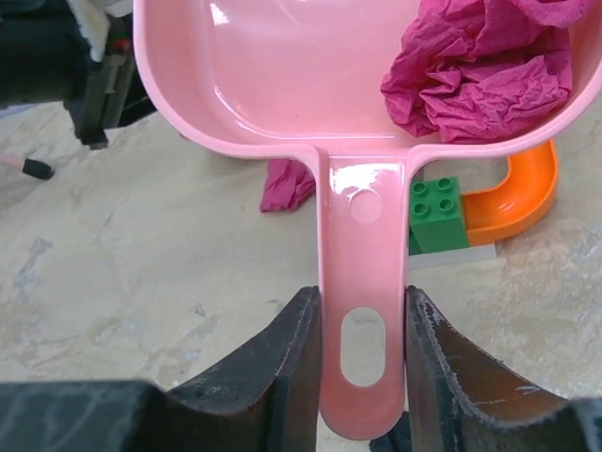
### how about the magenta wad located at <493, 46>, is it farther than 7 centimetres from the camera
Yes

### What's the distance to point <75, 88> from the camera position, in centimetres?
The depth is 28.4 centimetres.

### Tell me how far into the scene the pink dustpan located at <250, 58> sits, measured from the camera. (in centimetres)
The camera is 17.2 centimetres from the pink dustpan located at <250, 58>.

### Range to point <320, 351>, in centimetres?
Its depth is about 12.7 centimetres.

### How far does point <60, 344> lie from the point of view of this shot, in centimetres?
Roughly 45.9 centimetres.

